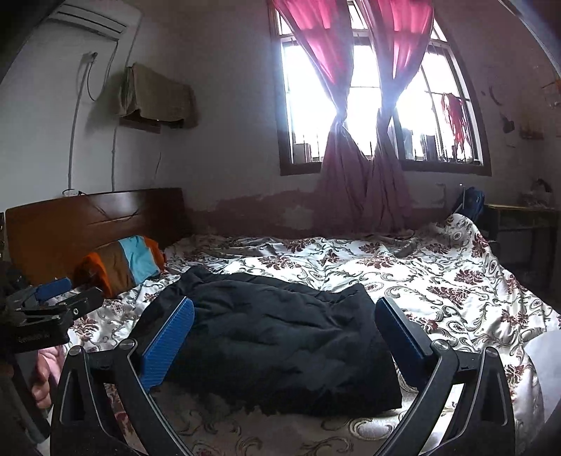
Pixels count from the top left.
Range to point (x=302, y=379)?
Depth: 27.4 cm.

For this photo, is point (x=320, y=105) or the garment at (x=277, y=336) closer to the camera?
The garment at (x=277, y=336) is the nearer one.

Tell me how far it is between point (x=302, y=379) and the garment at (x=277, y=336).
Around 9.1 cm, point to point.

